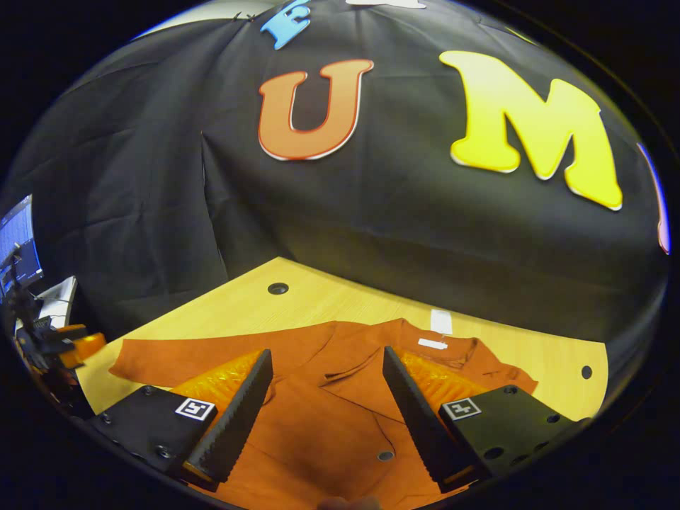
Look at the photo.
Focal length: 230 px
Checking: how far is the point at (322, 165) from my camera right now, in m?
0.455 m
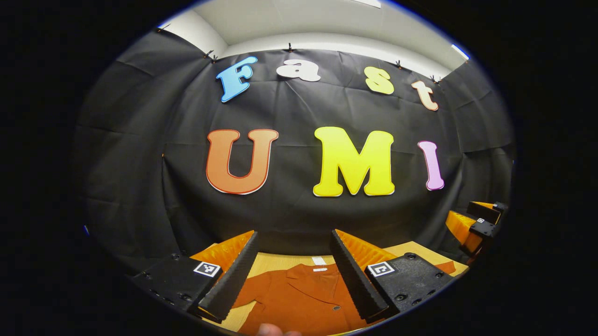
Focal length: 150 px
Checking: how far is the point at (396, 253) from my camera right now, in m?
0.504 m
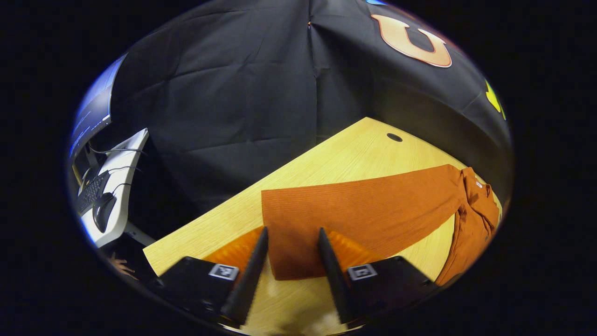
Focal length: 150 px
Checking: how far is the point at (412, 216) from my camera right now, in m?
0.155 m
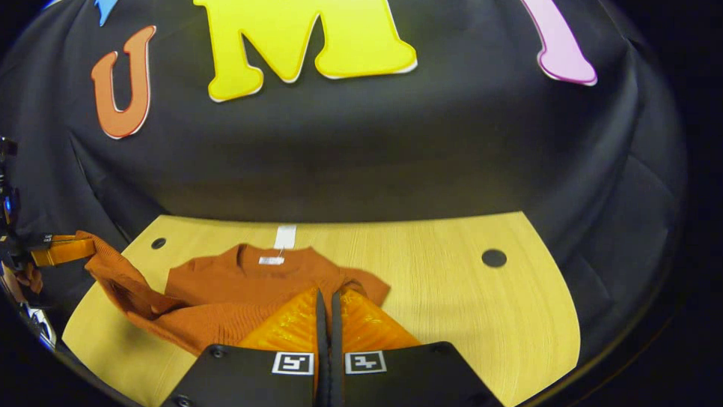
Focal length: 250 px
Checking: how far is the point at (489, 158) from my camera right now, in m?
0.422 m
